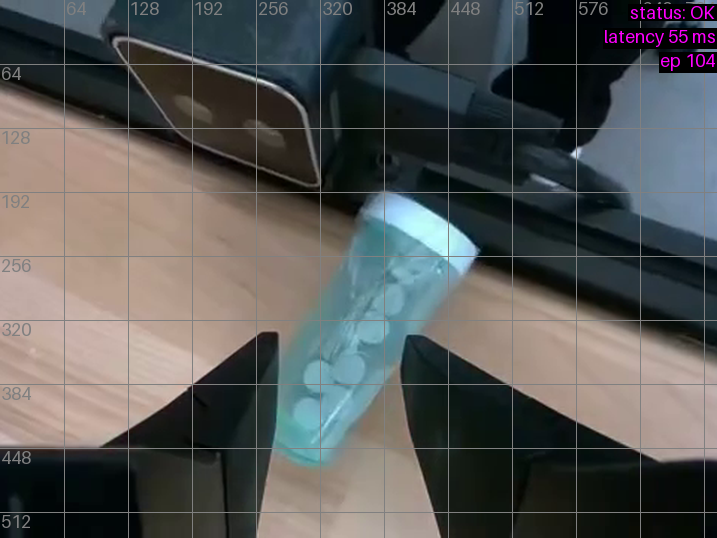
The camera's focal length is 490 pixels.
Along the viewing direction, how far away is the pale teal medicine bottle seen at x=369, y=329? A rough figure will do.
0.11 meters, roughly.
